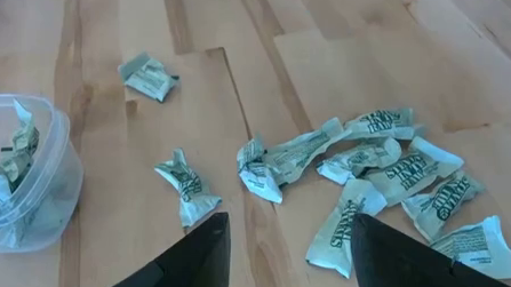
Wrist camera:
Q1. fingertips—the packet located at (360, 200) distance, in metres? A rough figure will do.
A1. 0.12

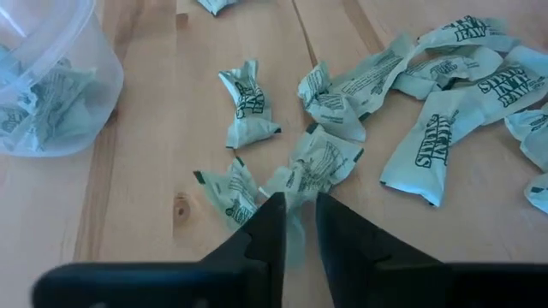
Q2. fingertips—the packet located at (253, 127) distance, in metres? A rough figure will do.
A2. 0.05

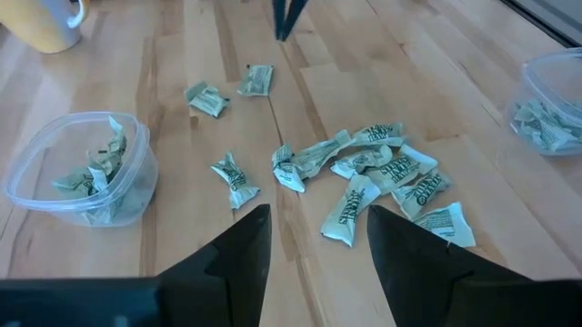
Q3. fingertips—the packet located at (362, 192) distance, in metres? A rough figure will do.
A3. 0.13

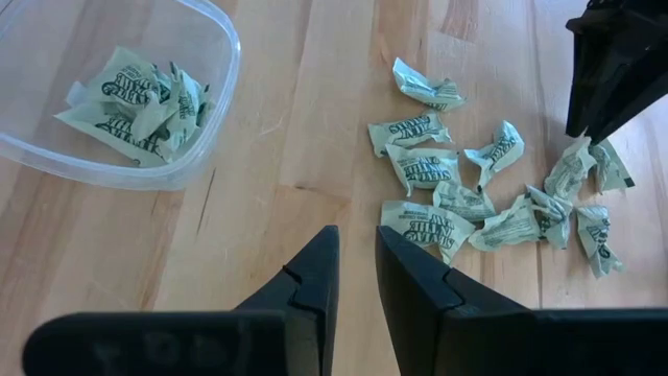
Q4. fingertips—the packet located at (428, 225) distance, in metres? A rough figure will do.
A4. 0.09

